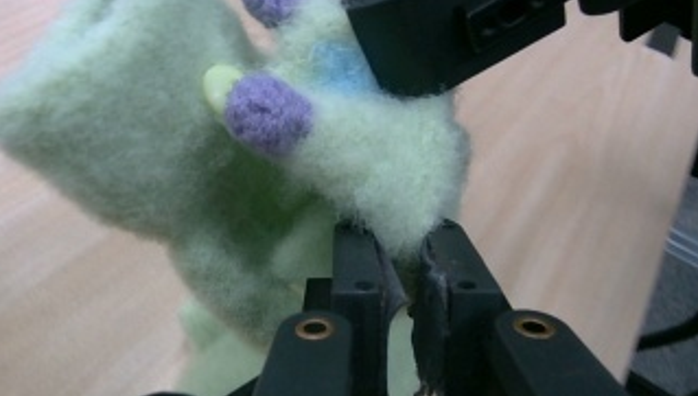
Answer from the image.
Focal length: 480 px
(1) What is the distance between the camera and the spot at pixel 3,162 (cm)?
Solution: 20.1
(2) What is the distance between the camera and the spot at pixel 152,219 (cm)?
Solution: 10.7
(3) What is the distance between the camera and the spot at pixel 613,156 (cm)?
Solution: 26.0
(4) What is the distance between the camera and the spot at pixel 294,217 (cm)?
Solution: 11.8
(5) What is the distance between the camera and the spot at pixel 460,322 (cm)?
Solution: 6.7
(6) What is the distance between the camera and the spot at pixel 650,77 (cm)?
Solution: 31.9
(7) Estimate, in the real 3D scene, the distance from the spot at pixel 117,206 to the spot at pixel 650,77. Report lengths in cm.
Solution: 34.4
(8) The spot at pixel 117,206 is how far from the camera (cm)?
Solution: 10.3
